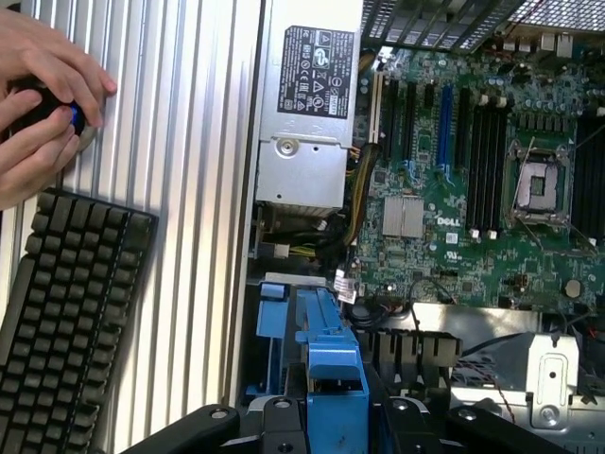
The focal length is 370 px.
Q1. how far is it the spot at (233,65) to the spot at (536,166)
Answer in cm. Return JSON.
A1. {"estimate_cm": 36.4}

Q2. Checking: how far is the spot at (376,145) from the spot at (393,158), in cm? Return JSON.
A2. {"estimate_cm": 8.1}

Q3. Range to the spot at (376,145), in cm? Return JSON.
A3. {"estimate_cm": 33.7}

Q4. Work out how far the spot at (233,65) is from the camera's viewpoint. Answer in cm. Return JSON.
A4. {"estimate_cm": 43.1}

Q5. What's the as-the-crow-flies distance from the spot at (76,239) to the spot at (140,356), in cm? Return JSON.
A5. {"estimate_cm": 14.7}

Q6. Tell me the distance from the viewpoint to the spot at (393,158). Answer in cm. Return JSON.
A6. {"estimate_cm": 41.1}

